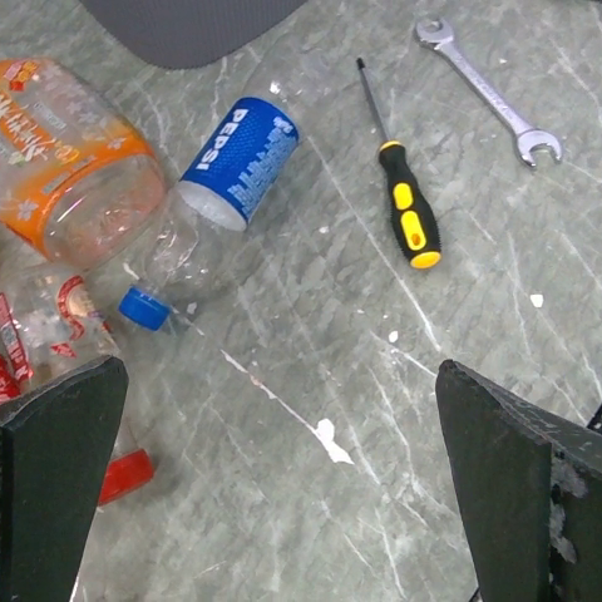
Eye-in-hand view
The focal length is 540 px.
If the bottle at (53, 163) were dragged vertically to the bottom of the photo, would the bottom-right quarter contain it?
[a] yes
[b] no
[b]
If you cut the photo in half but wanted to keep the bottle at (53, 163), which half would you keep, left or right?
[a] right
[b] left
[b]
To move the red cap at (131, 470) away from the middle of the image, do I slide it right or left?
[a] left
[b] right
[a]
